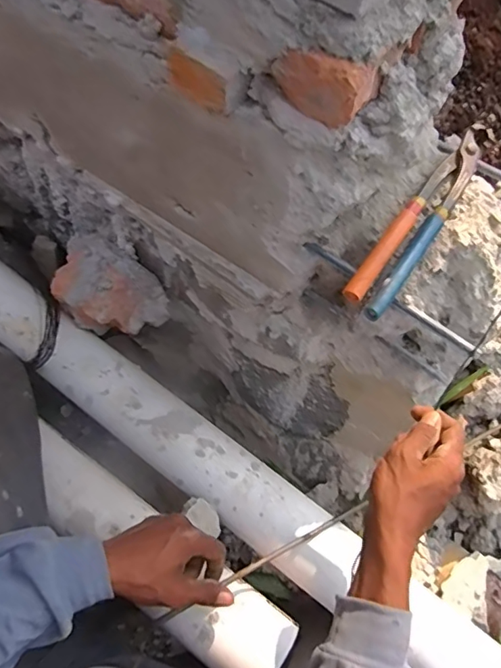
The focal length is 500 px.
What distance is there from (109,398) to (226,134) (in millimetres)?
365

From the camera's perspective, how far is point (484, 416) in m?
0.77

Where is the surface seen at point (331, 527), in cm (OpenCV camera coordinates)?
(9.7, 23.2, 58.9)

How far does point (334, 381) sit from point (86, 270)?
1.152 ft

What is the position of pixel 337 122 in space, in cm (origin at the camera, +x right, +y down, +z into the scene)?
(5.9, -14.2, 33.5)

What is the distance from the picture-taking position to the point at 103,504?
55.5 centimetres

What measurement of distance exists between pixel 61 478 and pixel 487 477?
0.56 m

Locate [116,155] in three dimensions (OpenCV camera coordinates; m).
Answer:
(-0.140, -0.187, 0.524)

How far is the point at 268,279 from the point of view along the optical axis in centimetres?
52.2

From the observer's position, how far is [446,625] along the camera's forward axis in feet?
1.87

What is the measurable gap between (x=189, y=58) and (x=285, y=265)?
20.5 cm

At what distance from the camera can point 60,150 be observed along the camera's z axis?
590mm

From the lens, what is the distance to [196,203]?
0.50 meters

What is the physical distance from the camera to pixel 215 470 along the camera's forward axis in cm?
58.9

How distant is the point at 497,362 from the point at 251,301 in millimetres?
432

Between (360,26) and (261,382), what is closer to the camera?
(360,26)

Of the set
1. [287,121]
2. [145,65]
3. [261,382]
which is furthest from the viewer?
[261,382]

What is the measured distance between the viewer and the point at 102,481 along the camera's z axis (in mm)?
576

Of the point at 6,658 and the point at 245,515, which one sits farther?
the point at 245,515

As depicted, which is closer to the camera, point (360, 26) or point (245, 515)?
point (360, 26)

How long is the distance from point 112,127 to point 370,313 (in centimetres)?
30.7

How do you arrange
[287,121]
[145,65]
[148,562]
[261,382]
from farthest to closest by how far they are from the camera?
[261,382] → [148,562] → [145,65] → [287,121]

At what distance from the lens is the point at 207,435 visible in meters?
0.61
